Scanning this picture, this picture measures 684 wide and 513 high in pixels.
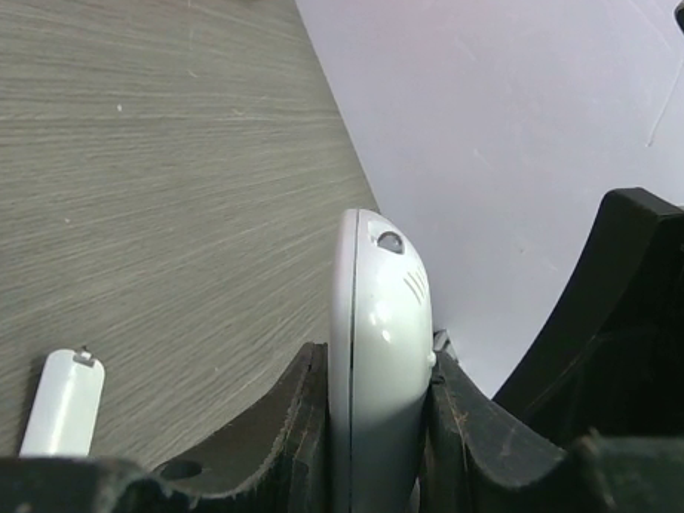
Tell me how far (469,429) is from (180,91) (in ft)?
1.20

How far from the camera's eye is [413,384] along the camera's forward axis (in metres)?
0.11

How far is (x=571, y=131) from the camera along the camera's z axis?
638 millimetres

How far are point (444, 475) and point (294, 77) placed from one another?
0.55 metres

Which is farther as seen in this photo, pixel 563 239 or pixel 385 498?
pixel 563 239

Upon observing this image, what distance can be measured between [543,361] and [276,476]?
3.87 inches

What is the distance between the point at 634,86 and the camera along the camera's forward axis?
61.0cm

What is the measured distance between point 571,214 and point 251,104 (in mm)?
385

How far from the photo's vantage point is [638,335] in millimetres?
138

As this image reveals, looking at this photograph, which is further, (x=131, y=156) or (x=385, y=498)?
(x=131, y=156)

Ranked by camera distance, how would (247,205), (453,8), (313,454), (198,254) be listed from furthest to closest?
(453,8), (247,205), (198,254), (313,454)

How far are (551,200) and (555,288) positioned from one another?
0.347 feet

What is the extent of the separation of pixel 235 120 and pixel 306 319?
0.523 feet

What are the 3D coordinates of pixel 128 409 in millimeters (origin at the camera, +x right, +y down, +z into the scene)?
(-97, 70, 269)

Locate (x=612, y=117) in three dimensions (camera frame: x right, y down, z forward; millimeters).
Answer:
(296, -152, 622)

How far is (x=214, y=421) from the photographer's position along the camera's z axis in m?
0.32

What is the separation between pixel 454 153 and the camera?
2.234ft

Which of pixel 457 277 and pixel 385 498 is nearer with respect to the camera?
pixel 385 498

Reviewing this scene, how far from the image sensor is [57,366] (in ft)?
0.78

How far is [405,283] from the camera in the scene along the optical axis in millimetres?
110

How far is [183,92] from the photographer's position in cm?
40.6

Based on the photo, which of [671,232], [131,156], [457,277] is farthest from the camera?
[457,277]

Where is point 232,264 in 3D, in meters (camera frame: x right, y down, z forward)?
(-0.070, 0.006, 0.385)
